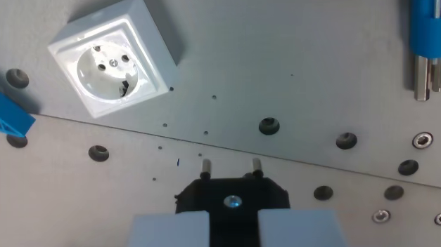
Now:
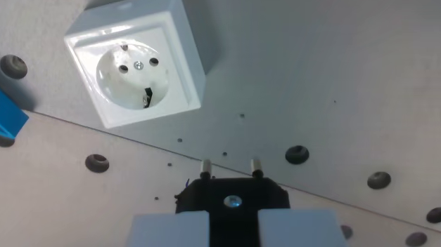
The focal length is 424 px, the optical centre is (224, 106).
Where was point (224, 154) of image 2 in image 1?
[205, 132]
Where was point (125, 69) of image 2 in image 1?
[103, 67]
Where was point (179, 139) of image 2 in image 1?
[164, 124]
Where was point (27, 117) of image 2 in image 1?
[34, 119]
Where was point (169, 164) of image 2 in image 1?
[160, 147]
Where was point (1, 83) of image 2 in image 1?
[9, 93]
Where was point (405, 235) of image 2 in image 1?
[382, 189]
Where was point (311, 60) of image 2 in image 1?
[264, 41]
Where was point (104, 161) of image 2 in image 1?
[105, 151]
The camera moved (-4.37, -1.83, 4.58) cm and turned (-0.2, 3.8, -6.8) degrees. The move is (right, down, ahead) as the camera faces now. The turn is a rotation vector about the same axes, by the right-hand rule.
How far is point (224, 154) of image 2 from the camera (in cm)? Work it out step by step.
Same point in image 1: (205, 132)
Lens distortion: small
Without the rotation = (205, 132) rotated by (0.2, -3.8, 6.8) degrees = (174, 127)
Shift in x = 174 - 224 = -50 px
Pixels from centre = 174 - 224 = -50 px
Depth = (focal length · move right - pixels from centre · move ahead) / shift = (424 · (-4.37) - (-50) · 4.58) / (-50) = (-1852.88 - (-229)) / (-50) = -1623.88 / (-50) = 32.5 cm
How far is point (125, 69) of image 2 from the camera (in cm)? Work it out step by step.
Same point in image 1: (103, 67)
Lens distortion: small
Without the rotation = (103, 67) rotated by (0.2, -3.8, 6.8) degrees = (78, 49)
Shift in x = 78 - 125 = -47 px
Pixels from centre = 78 - 224 = -146 px
Depth = (focal length · move right - pixels from centre · move ahead) / shift = (424 · (-4.37) - (-146) · 4.58) / (-47) = (-1852.88 - (-668.68)) / (-47) = -1184.2 / (-47) = 25.2 cm
